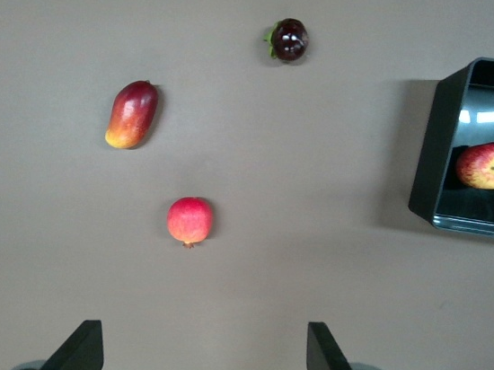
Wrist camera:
Prompt: How long is the reddish fruit at 135,105? A rough figure will do. Reply in plain English.
Response: In real life, the reddish fruit at 135,105 is about 114 millimetres long.

Prompt: In three-dimensional space, how far apart are the reddish fruit at 135,105 and the apple at 484,164? A rough figure will do. Reply in plain English.
Response: The estimated distance from the apple at 484,164 to the reddish fruit at 135,105 is 547 millimetres.

Prompt: Do you know how wide the reddish fruit at 135,105 is? A rough figure will do. Reply in plain English.
Response: A gripper closing on the reddish fruit at 135,105 needs an opening of about 64 millimetres.

